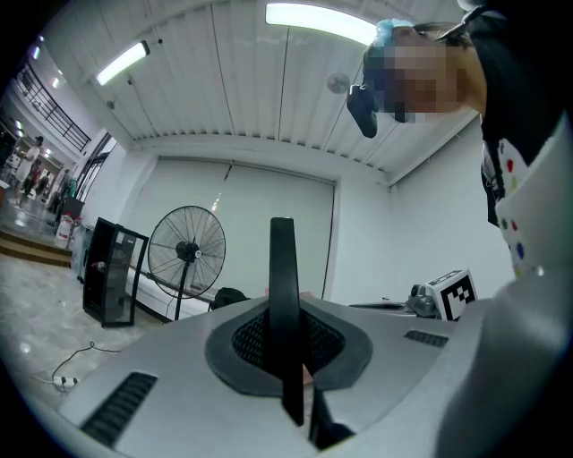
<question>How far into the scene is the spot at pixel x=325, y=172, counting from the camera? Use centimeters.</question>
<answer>I'd estimate 197.2 centimeters.</answer>
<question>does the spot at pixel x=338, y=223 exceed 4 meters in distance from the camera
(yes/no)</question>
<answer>No.</answer>
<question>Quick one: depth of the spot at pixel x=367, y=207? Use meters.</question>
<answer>Maybe 1.843 meters.</answer>
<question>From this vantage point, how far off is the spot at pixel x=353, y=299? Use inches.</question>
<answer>It's 57.7 inches away.</answer>
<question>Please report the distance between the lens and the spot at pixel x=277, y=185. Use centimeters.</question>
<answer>Estimated at 201.7 centimeters.</answer>
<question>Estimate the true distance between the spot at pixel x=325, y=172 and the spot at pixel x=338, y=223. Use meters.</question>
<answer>Around 0.846 meters, point to point.</answer>
